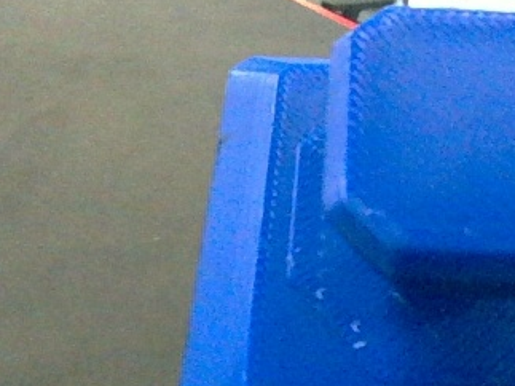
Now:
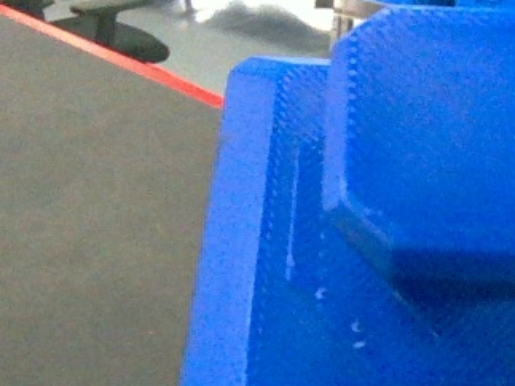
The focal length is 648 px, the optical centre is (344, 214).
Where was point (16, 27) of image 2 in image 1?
[309, 13]
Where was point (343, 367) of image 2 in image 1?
on the gripper
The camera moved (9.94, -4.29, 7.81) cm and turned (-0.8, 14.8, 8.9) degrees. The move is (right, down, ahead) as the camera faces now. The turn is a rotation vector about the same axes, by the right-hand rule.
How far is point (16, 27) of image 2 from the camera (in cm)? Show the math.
Same point in image 1: (309, 13)
Lens distortion: small
Without the rotation = (309, 13) rotated by (0.8, -14.8, -8.9) degrees = (101, 13)
Shift in x = 101 - 16 = 85 px
Pixels from centre = 101 - 344 = -243 px
Depth = (focal length × move right - pixels from centre × move ahead) / shift = (648 × 9.94 - (-243) × 7.81) / 85 = (6441.12 - (-1897.83)) / 85 = 8338.95 / 85 = 98.1 cm
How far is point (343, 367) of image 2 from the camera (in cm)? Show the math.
Same point in image 1: it moves with the camera, so can't triangulate
Estimated depth ≈ 5.8 cm
